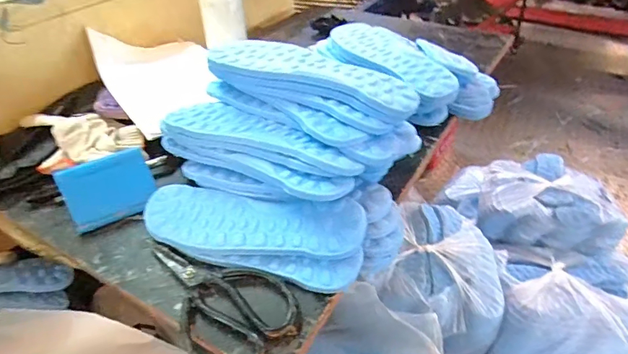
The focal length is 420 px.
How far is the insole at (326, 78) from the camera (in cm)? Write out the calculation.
Edges: (208, 53), (420, 101)
True size: about 24.6 cm
Size in pixels = sqrt((420 - 208)^2 + (101 - 53)^2) = 217 px
Depth = focal length * true size / size in pixels = 420 * 24.6 / 217 = 47.6 cm
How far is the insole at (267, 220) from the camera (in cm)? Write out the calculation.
Edges: (143, 214), (364, 235)
True size: about 23.7 cm
Size in pixels = sqrt((364 - 143)^2 + (235 - 214)^2) = 222 px
Depth = focal length * true size / size in pixels = 420 * 23.7 / 222 = 44.8 cm
